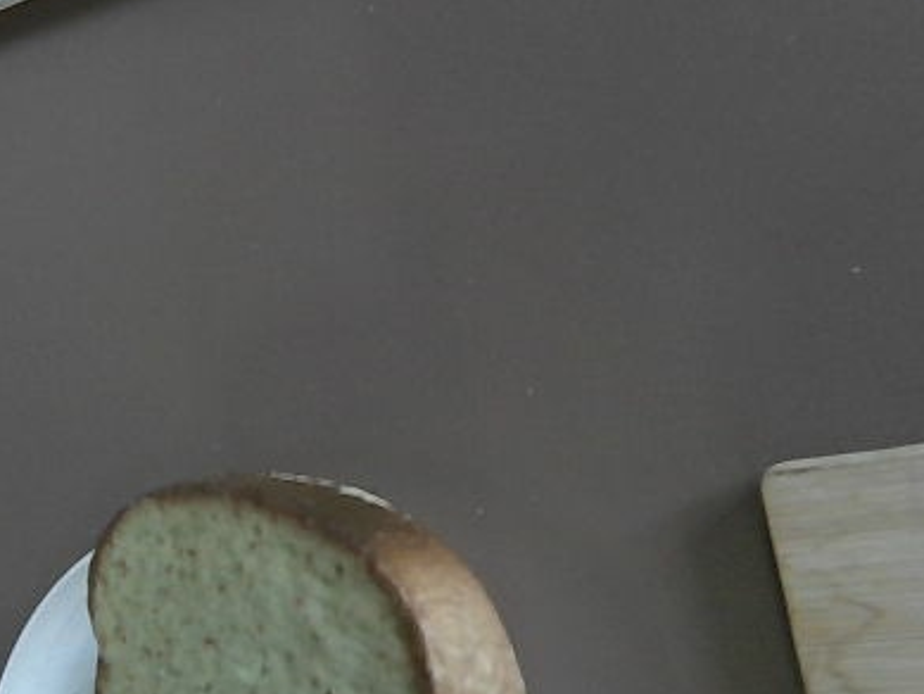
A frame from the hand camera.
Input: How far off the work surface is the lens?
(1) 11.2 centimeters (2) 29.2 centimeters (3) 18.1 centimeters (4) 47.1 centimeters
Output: 2
